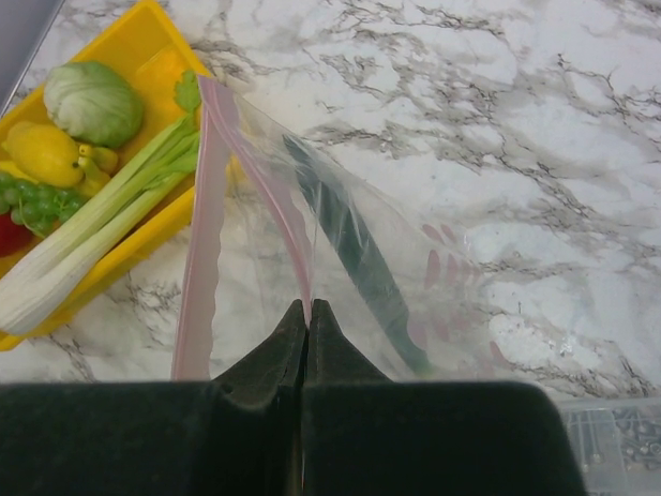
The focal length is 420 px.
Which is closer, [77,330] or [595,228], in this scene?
[595,228]

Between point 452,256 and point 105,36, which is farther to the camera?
point 105,36

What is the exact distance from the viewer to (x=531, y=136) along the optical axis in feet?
1.41

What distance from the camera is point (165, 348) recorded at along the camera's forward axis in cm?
47.6

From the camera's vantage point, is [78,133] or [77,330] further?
[77,330]

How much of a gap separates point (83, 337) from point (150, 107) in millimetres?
296

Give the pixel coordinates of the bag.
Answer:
[359,251]

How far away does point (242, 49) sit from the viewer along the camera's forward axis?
0.52 metres

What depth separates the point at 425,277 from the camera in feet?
1.41

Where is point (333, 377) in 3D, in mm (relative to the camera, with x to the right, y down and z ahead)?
(1, 25, 79)

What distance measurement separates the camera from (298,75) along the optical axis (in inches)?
19.62

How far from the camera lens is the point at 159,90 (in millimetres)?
533

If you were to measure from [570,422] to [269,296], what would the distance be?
1.025 ft

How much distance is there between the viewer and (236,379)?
7.8 centimetres

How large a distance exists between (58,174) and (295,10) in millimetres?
332

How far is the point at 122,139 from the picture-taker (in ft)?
1.61

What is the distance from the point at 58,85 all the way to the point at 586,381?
607mm

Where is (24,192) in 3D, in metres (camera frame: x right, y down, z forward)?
(-0.345, -0.063, 0.468)
